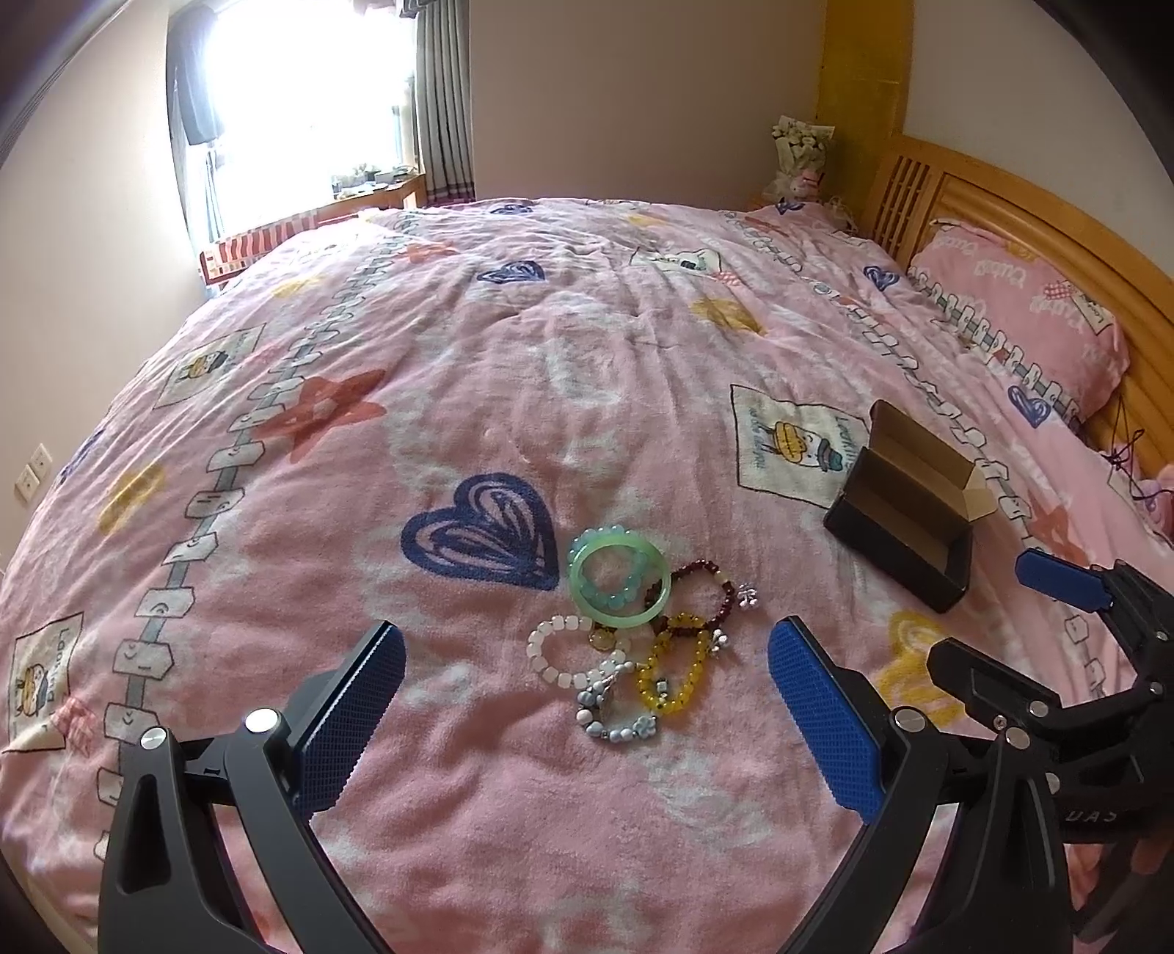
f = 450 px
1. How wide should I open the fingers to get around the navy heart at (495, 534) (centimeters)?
11.8cm
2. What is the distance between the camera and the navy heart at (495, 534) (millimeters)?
351mm
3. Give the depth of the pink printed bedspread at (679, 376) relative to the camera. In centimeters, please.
50.9cm
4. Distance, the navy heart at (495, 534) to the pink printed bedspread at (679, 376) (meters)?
0.298m
